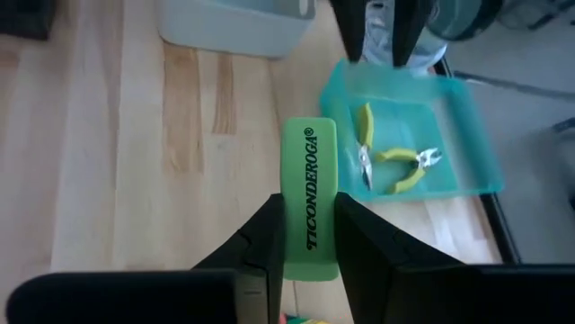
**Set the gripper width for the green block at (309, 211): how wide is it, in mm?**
Somewhere near 18mm.

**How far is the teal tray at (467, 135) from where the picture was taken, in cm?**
The depth is 47.1cm.

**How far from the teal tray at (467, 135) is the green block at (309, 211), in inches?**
I'd say 18.5in.

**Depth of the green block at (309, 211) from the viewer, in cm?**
10.2cm or so.

